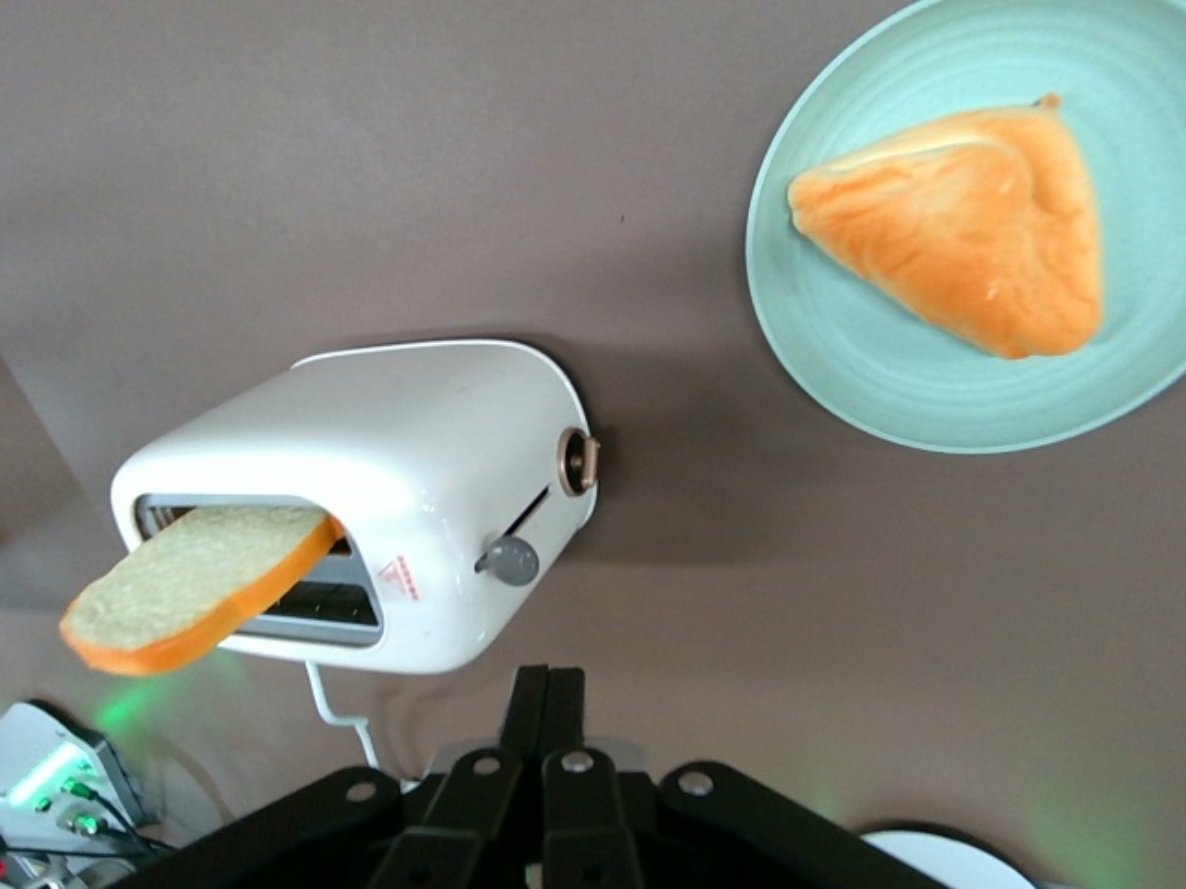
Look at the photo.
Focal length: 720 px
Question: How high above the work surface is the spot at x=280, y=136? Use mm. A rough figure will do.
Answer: about 0 mm

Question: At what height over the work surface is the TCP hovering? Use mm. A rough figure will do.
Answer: about 268 mm

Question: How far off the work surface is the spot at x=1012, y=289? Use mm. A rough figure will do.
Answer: about 37 mm

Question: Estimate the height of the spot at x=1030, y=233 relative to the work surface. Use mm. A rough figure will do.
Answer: about 32 mm

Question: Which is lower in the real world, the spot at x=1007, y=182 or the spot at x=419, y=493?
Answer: the spot at x=1007, y=182

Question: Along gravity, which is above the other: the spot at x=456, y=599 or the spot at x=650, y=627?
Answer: the spot at x=456, y=599

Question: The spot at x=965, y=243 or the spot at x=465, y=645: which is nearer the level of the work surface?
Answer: the spot at x=965, y=243

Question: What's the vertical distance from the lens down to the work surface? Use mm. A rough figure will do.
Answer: about 370 mm

